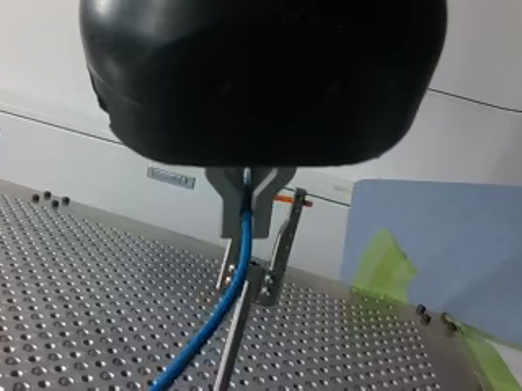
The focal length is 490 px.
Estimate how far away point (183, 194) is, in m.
1.14
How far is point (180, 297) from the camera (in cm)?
49.2
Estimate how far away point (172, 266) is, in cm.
56.8
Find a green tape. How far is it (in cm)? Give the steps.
Location: (387, 272)
Opposite edges: (378, 294), (396, 241)
Apparent size = sqrt((396 - 378)^2 + (294 - 241)^2) = 56 px
Actual size ≈ 7.3 cm
Depth = focal length * actual size / apparent size = 490 * 7.3 / 56 = 63.9 cm
